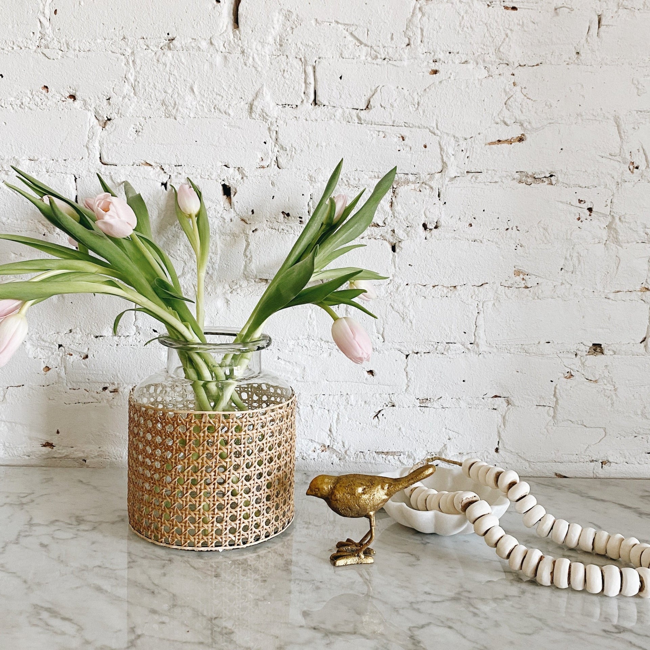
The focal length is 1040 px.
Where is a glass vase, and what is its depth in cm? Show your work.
Location: (211, 448)
Edges: (203, 549), (221, 329)
Span in pixels = sqrt((221 - 203)**2 + (549 - 329)**2) = 221 px
True span ~ 22.3 cm
Distance from the camera = focal length * true span / span in pixels = 1040 * 22.3 / 221 = 104.9 cm
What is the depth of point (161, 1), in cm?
117.0
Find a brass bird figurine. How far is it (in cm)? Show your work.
Location: (360, 505)
Edges: (330, 561), (425, 464)
Span in pixels = sqrt((425 - 330)**2 + (561 - 464)**2) = 136 px
True span ~ 13.4 cm
Distance from the camera = focal length * true span / span in pixels = 1040 * 13.4 / 136 = 102.5 cm
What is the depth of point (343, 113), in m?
1.196
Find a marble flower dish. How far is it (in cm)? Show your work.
Location: (435, 517)
Edges: (384, 506), (506, 498)
Span in pixels = sqrt((506 - 384)**2 + (506 - 498)**2) = 122 px
True span ~ 13.0 cm
Distance from the camera = focal length * true span / span in pixels = 1040 * 13.0 / 122 = 110.8 cm
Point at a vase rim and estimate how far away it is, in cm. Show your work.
Location: (217, 345)
Edges: (156, 340), (270, 342)
Span in pixels = sqrt((270 - 156)**2 + (342 - 340)**2) = 114 px
True span ~ 11.6 cm
Distance from the camera = focal length * true span / span in pixels = 1040 * 11.6 / 114 = 105.8 cm
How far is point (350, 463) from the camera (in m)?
1.265
